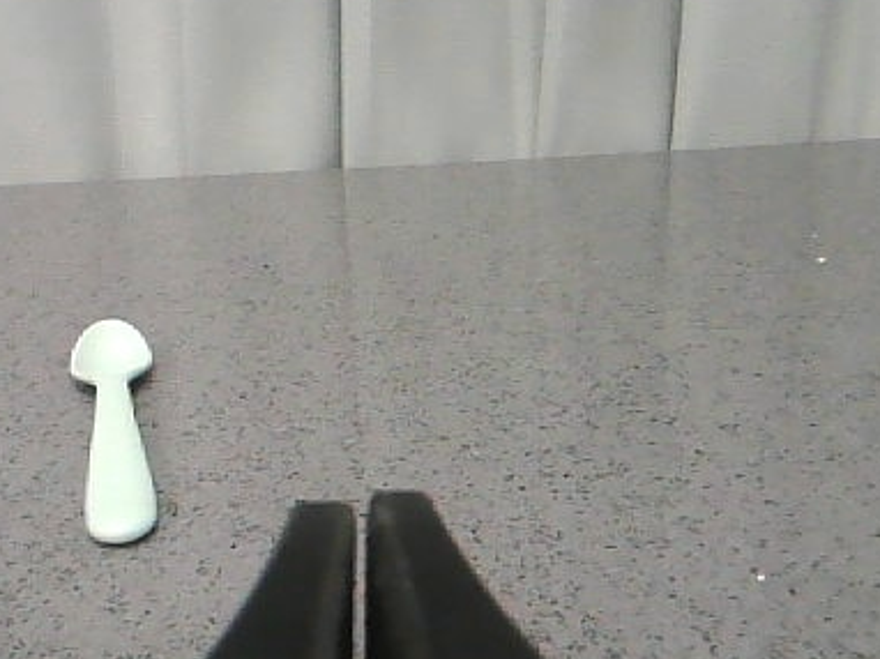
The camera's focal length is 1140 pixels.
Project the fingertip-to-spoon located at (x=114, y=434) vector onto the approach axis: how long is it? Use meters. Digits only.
0.251
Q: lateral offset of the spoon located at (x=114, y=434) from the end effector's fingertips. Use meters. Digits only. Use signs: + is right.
-0.080
